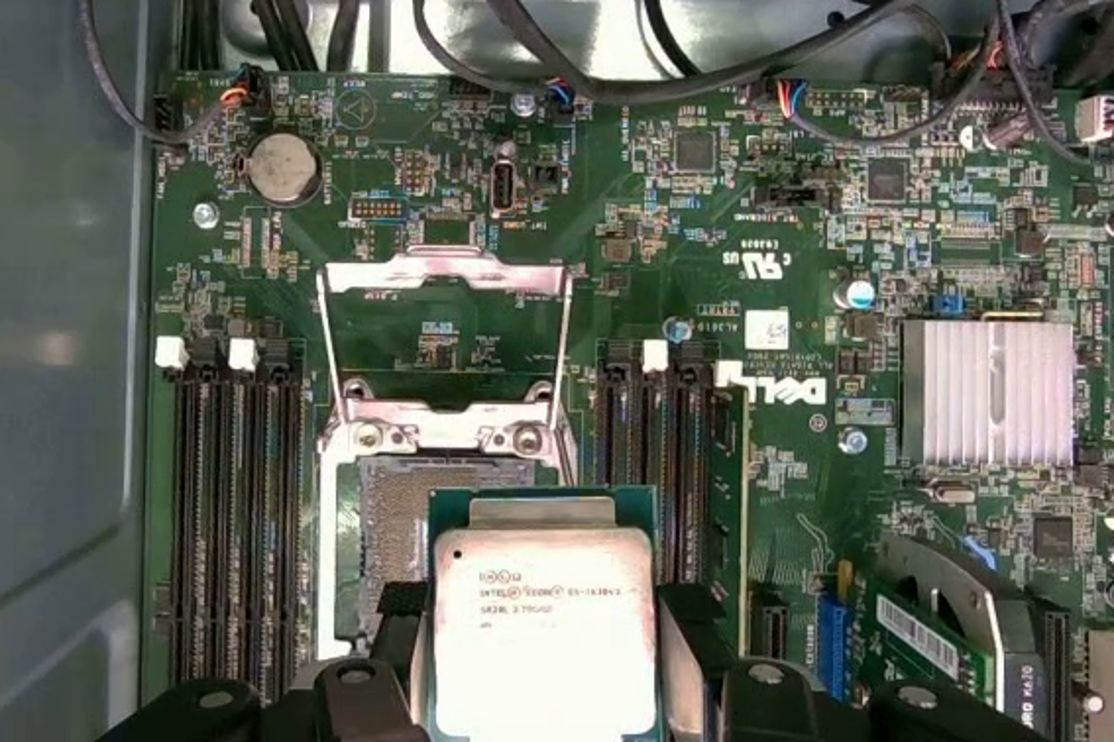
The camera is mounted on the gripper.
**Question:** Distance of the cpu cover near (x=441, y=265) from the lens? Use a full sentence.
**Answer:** The camera sees the cpu cover near (x=441, y=265) at a depth of 229mm.

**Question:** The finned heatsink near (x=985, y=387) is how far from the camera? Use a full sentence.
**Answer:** The camera is separated from the finned heatsink near (x=985, y=387) by 220mm.

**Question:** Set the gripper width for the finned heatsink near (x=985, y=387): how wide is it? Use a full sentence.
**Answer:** From the image, the width of the finned heatsink near (x=985, y=387) is estimated at 46mm.

